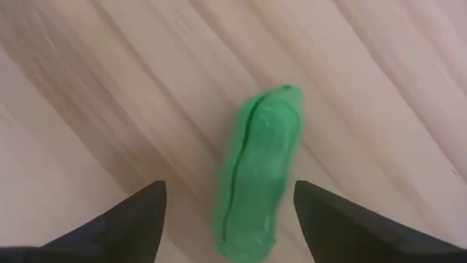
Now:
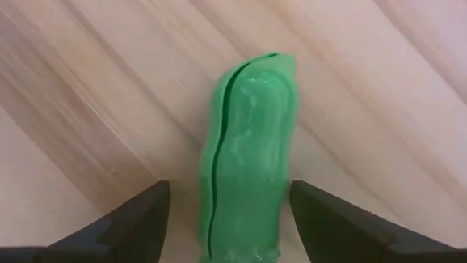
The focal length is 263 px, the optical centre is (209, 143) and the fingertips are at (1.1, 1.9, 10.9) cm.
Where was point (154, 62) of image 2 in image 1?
[184, 81]
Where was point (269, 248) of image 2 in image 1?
[268, 237]
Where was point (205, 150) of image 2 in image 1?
[226, 159]
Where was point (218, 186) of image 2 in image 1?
[235, 189]
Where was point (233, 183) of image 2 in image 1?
[246, 185]
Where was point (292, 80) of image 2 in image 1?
[300, 109]
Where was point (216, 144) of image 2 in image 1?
[237, 156]
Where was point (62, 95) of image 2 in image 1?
[105, 102]
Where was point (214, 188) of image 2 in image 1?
[231, 189]
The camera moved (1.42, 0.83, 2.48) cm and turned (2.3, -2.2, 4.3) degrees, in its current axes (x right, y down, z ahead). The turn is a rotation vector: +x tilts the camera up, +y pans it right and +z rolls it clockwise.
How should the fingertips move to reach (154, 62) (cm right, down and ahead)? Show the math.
Same point in image 1: (184, 81)
Lens distortion: small
Without the rotation = (184, 81) rotated by (-2.3, 2.2, -4.3) degrees = (190, 94)
Disparity in x = 190 - 154 = 36 px
Pixels from centre = 190 - 209 = -19 px
Depth = (focal length * move right - pixels from centre * move ahead) / disparity = (263 * 1.42 - (-19) * 2.48) / 36 = (373.46 - (-47.12)) / 36 = 420.58 / 36 = 11.7 cm
Right of the camera = (x - centre x) * depth / focal length = (154 - 209) * 11.7 / 263 = -2.4 cm
Down from the camera = (y - centre y) * depth / focal length = (62 - 143) * 11.7 / 263 = -3.6 cm
Offset = (right, down, depth) - fingertips = (-2.4, -3.6, 11.7) - (1.1, 1.9, 10.9) = (-3.5, -5.5, 0.8) cm
Between the fingers? no
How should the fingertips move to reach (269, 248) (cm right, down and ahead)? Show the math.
Same point in image 1: (268, 237)
Lens distortion: small
Without the rotation = (268, 237) rotated by (-2.3, 2.2, -4.3) degrees = (287, 245)
Disparity in x = 287 - 269 = 18 px
Pixels from centre = 287 - 209 = 78 px
Depth = (focal length * move right - pixels from centre * move ahead) / disparity = (263 * 1.42 - 78 * 2.48) / 18 = (373.46 - 193.44) / 18 = 180.02 / 18 = 10.0 cm
Right of the camera = (x - centre x) * depth / focal length = (269 - 209) * 10.0 / 263 = 2.3 cm
Down from the camera = (y - centre y) * depth / focal length = (248 - 143) * 10.0 / 263 = 4.0 cm
Offset = (right, down, depth) - fingertips = (2.3, 4.0, 10.0) - (1.1, 1.9, 10.9) = (1.2, 2.1, -0.9) cm
Between the fingers? maybe
